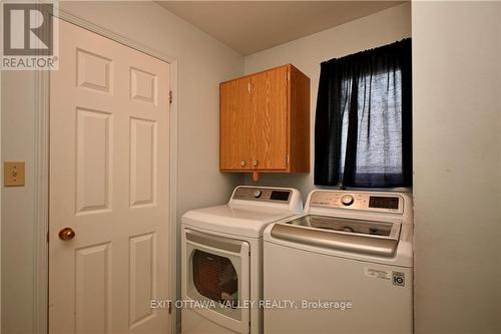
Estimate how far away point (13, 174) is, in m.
1.090
